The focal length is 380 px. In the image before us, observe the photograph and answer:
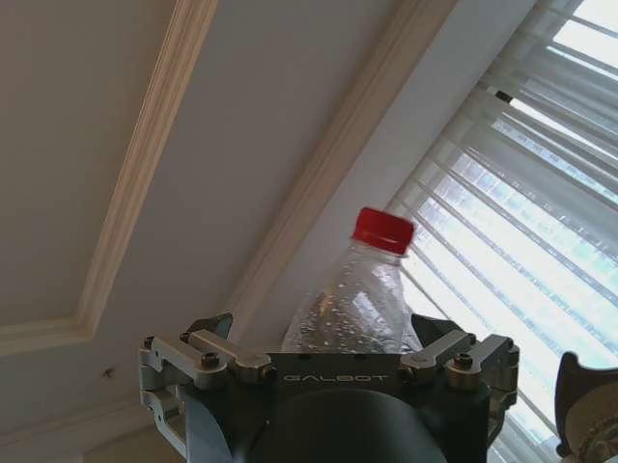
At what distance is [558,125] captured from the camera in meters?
2.211

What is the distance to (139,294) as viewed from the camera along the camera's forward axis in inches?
87.25

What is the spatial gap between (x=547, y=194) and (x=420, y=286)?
102.2cm

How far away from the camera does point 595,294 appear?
2.058 metres

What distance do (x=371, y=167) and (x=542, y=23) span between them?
4.513 ft

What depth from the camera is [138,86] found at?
151.5cm

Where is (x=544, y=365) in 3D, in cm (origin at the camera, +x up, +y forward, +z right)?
(-77.8, 221.3, 141.8)

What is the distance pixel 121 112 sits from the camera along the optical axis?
5.074 ft

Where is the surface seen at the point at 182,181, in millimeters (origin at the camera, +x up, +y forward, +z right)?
(257, 1850, -597)

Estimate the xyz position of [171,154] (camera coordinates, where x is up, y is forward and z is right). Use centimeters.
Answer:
(36.2, 171.4, -60.7)

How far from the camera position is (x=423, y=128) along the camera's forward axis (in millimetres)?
2363

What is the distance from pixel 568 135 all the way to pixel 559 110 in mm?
164

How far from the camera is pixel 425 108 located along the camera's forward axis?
7.243 ft

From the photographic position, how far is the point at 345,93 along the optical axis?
2.077 meters

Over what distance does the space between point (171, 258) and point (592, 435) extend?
6.889 ft

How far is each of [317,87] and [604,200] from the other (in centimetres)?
168.5

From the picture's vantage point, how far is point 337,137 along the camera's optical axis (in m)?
2.180

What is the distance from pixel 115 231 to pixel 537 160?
2.431 m

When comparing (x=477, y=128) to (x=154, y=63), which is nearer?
(x=154, y=63)

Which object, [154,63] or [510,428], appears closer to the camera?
[154,63]
